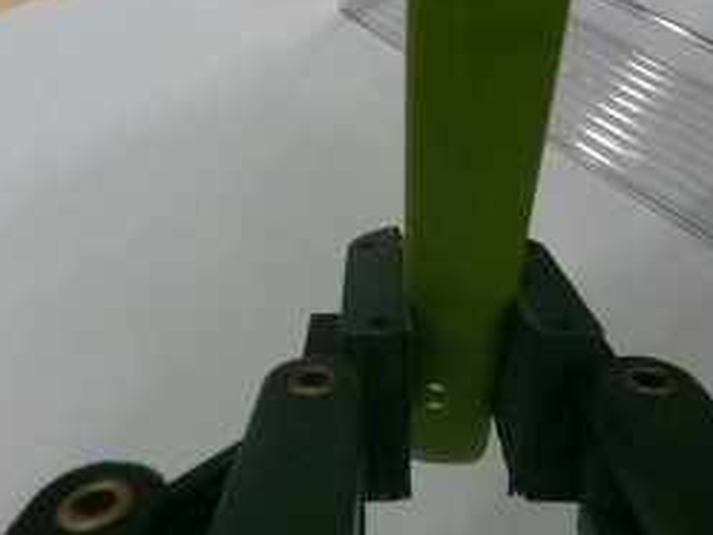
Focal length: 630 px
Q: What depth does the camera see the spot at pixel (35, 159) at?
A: 10.4 in
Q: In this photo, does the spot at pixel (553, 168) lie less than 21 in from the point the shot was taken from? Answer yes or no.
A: yes
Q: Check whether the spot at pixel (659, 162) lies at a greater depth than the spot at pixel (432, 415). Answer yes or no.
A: yes
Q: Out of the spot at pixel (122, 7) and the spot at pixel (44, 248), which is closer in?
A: the spot at pixel (44, 248)
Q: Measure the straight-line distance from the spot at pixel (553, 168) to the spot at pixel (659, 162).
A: 1.9 in
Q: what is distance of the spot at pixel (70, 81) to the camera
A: 11.6 in
